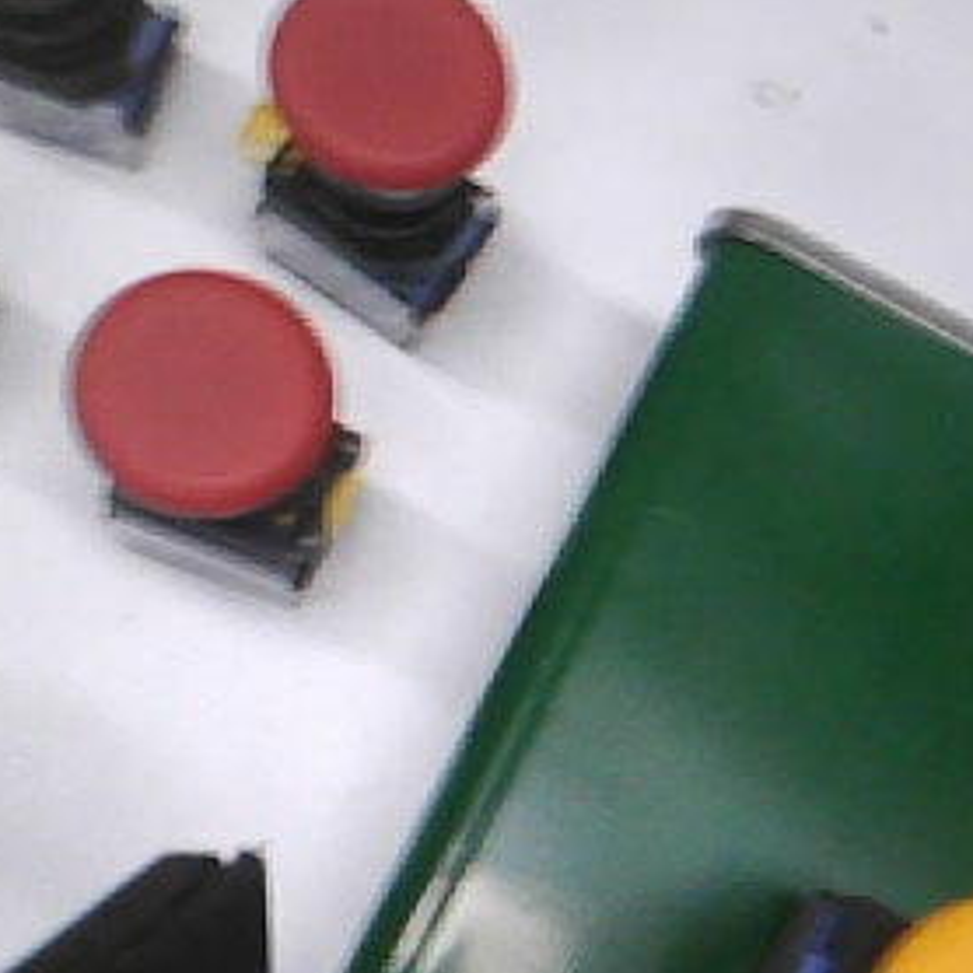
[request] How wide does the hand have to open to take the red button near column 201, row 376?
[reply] about 3.6 centimetres
